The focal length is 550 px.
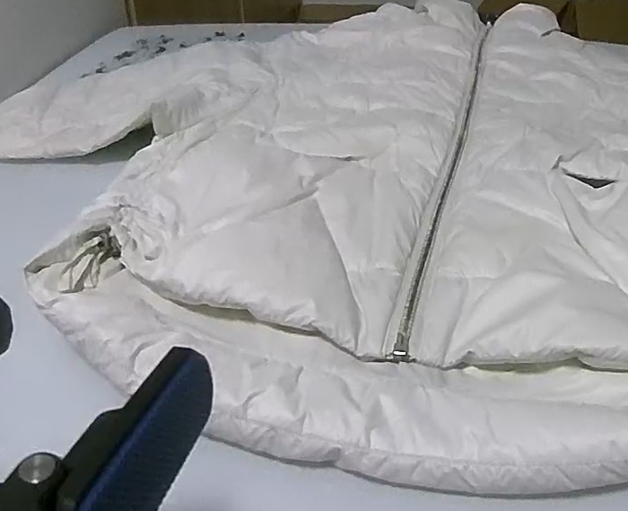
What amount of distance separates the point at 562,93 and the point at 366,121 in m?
0.23

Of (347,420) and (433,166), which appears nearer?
(347,420)

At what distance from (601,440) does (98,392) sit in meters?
0.29

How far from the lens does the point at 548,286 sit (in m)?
0.32

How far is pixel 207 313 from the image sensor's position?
359mm

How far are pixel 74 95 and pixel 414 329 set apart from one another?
23.21 inches

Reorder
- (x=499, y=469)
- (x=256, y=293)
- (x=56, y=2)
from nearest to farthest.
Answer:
(x=499, y=469) → (x=256, y=293) → (x=56, y=2)

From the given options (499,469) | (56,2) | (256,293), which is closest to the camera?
(499,469)

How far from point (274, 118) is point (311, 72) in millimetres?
122

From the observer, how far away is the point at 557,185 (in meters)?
0.41

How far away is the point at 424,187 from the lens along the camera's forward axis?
0.44m

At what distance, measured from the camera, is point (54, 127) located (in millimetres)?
606

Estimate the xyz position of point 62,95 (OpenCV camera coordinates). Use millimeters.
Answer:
(-362, -206, 684)

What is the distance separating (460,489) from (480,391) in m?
0.06

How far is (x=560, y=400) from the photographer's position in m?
0.27

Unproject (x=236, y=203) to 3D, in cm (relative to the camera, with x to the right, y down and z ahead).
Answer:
(-6.2, -4.0, 43.2)

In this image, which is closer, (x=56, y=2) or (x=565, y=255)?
(x=565, y=255)

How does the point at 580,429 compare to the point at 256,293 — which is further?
the point at 256,293

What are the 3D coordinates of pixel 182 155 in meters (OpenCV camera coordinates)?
(-0.125, -0.089, 0.497)

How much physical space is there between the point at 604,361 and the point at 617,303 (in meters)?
0.05

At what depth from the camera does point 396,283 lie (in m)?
0.36

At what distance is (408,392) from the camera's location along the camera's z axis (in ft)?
0.95

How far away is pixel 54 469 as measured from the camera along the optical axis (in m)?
0.07
